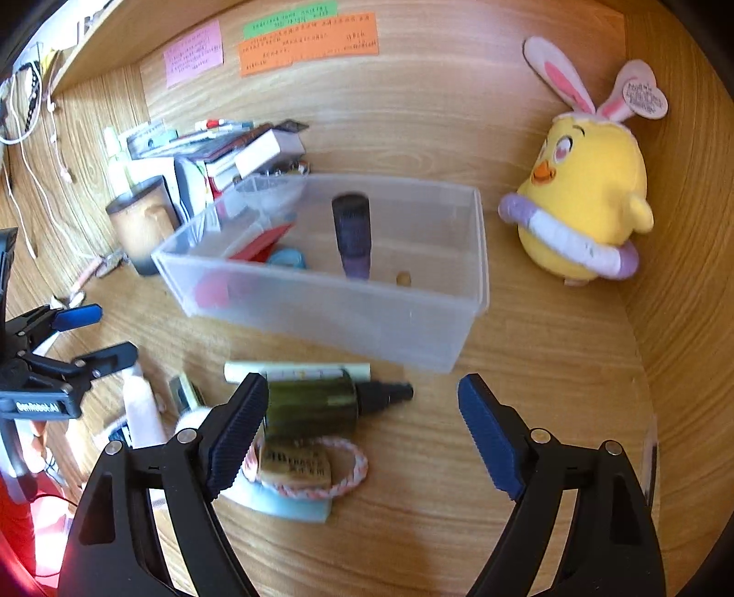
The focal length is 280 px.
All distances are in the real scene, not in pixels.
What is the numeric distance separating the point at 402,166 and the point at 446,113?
0.321 feet

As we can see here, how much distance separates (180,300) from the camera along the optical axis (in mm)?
232

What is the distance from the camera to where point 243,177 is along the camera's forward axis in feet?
1.106

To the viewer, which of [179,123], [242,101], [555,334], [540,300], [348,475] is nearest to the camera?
[348,475]

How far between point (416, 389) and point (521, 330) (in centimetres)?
10.7

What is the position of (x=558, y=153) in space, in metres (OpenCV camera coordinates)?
(0.179, -0.138, 0.185)

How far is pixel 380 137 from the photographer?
0.329 meters

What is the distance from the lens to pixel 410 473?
0.475 ft

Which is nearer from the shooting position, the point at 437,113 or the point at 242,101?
the point at 437,113

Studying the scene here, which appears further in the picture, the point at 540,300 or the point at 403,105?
the point at 403,105

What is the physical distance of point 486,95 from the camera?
0.808ft

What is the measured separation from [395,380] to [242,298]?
12.6 centimetres

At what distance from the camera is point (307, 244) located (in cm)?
31.4

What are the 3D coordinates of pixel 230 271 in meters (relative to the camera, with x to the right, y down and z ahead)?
(-0.088, -0.022, 0.175)

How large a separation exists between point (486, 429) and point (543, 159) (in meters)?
0.266

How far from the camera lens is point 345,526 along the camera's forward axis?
12.4 centimetres

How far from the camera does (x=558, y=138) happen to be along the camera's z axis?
18.4 cm
